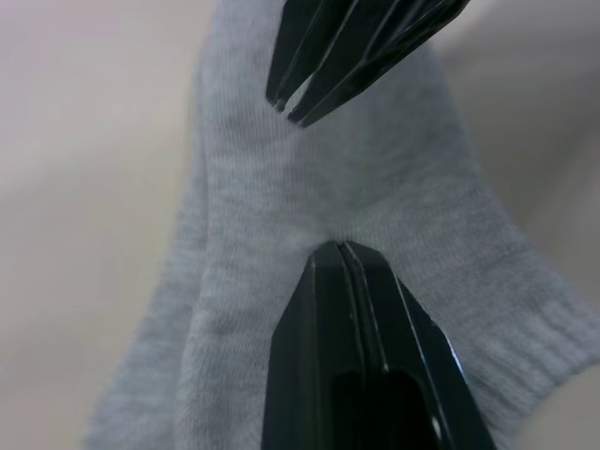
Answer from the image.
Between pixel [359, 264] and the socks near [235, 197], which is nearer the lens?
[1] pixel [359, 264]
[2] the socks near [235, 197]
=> 1
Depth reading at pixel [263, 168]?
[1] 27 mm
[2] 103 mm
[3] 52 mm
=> 2
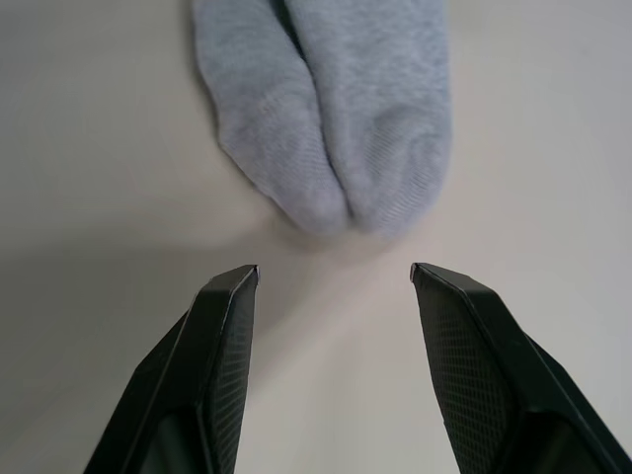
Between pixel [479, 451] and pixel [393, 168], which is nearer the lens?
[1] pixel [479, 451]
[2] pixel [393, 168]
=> 1
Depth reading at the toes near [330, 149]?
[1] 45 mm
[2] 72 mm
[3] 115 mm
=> 3
